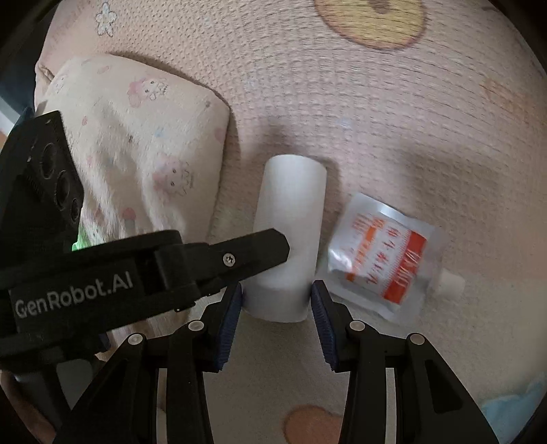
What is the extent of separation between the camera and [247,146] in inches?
6.19

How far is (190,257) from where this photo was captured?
2.44 inches

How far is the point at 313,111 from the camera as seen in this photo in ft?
0.402

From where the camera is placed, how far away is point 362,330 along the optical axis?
7.0cm

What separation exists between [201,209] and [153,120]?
0.089 metres

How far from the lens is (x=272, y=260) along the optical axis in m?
0.091

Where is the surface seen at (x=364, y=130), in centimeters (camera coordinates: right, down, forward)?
(5.7, -6.3, 11.2)

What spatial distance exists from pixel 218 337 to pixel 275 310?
0.041m

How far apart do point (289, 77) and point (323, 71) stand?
0.024 m

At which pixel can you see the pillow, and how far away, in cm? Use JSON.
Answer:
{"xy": [137, 143], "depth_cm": 13.3}

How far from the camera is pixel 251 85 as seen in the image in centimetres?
12.9

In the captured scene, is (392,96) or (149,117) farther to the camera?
(149,117)

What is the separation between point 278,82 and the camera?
0.389 feet

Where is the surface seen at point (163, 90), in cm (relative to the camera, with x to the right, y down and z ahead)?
(-9.2, -11.9, 13.1)

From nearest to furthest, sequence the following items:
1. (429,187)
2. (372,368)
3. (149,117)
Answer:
(372,368) → (429,187) → (149,117)

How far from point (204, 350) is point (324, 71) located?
15.7 cm

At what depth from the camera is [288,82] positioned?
0.115 metres

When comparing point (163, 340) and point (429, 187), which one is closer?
point (163, 340)
